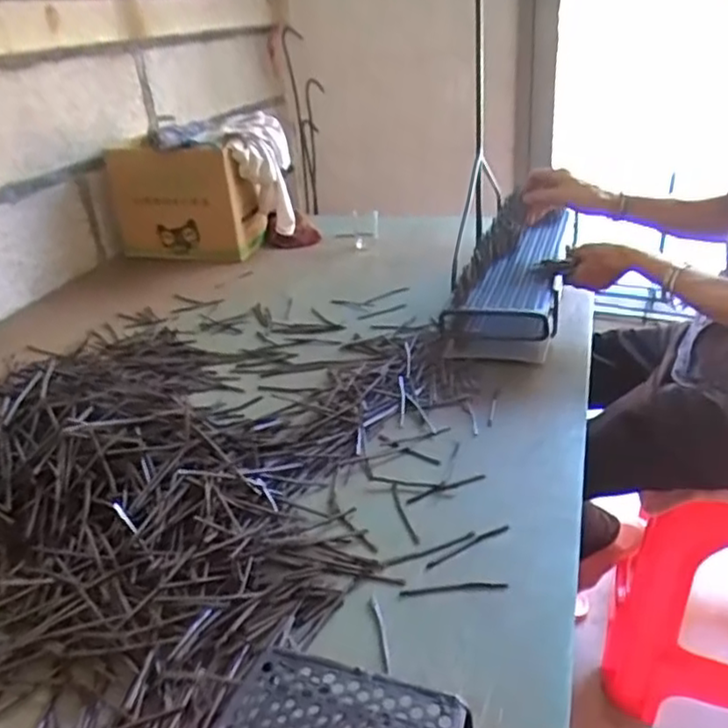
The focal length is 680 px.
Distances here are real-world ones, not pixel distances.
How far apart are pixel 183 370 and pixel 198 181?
21.27 inches

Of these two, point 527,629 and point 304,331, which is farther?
point 304,331

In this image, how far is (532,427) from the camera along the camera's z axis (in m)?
0.848

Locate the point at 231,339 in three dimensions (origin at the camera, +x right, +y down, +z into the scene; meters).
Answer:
(-0.224, -0.042, 1.151)

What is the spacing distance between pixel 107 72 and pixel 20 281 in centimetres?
50.0

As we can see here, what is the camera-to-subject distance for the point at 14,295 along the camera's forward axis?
132.8cm

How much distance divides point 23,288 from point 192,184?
0.397 m

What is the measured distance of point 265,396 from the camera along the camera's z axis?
962mm

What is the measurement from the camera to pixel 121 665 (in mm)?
568

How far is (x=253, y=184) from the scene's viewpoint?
1485mm

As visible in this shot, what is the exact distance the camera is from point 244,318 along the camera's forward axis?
4.012 feet

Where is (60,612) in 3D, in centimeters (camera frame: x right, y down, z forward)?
(-26.6, 21.8, 59.9)

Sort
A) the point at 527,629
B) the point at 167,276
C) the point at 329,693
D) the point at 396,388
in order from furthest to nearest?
the point at 167,276, the point at 396,388, the point at 527,629, the point at 329,693

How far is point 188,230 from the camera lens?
59.66 inches

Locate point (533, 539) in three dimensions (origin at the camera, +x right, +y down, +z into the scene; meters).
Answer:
(0.165, 0.171, 0.665)

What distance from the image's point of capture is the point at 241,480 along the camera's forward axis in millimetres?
721

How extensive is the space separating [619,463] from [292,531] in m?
0.488

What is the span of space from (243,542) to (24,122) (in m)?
1.099

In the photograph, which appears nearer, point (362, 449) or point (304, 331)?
point (362, 449)

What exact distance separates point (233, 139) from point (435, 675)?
1153mm

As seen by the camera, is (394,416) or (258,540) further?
(394,416)

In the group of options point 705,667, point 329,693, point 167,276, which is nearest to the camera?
point 329,693

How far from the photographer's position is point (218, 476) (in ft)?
2.340
